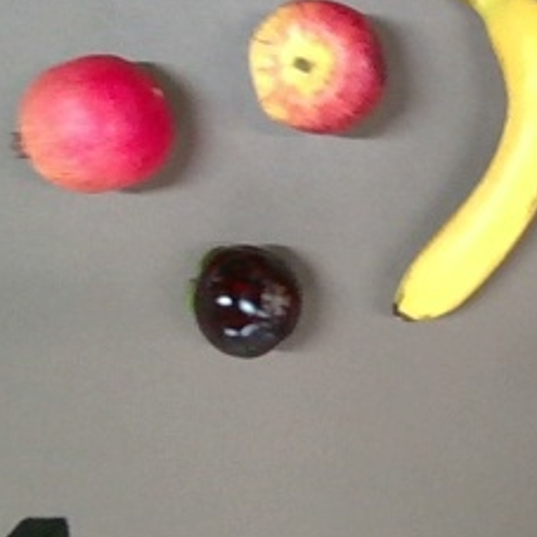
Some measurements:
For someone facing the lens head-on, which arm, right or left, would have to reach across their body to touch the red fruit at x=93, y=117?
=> left
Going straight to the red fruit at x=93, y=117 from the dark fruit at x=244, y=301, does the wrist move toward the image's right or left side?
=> left
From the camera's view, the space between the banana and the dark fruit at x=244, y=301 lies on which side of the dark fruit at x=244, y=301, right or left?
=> right
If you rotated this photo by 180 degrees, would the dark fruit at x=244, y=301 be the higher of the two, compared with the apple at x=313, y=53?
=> yes
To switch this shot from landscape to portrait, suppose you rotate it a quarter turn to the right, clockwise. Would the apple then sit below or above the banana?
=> above
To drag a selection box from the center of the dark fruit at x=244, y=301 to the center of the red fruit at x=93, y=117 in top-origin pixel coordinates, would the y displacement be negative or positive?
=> negative
